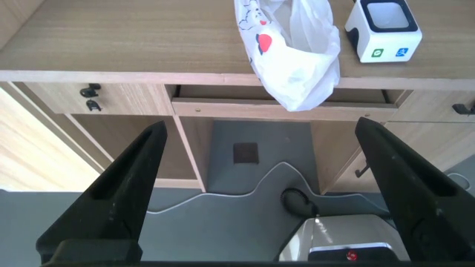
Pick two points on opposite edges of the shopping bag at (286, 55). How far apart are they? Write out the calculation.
Actual size ≈ 14.3 cm
Edge pixels: (247, 55), (338, 55)
Size in pixels = 338 - 247 = 91 px
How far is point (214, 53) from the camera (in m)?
0.469
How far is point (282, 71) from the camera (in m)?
0.347
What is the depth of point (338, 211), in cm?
99.4
